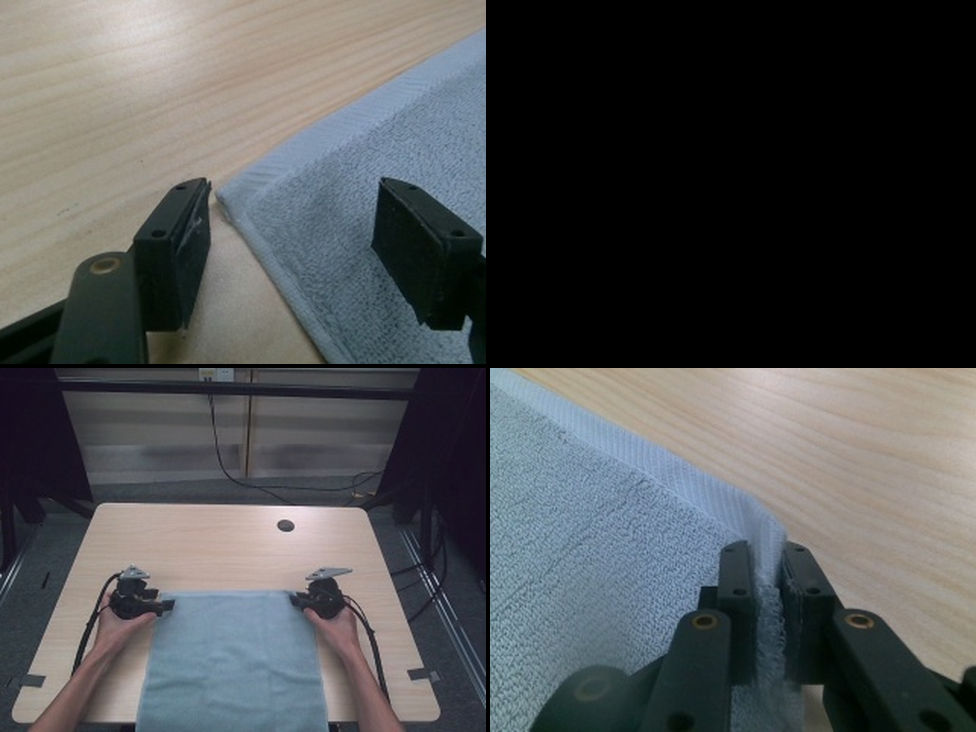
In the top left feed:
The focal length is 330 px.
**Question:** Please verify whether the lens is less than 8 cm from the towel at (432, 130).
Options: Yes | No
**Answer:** No

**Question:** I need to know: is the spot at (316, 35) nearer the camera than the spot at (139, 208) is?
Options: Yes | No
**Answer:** No

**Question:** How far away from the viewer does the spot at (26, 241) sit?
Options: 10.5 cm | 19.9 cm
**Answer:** 10.5 cm

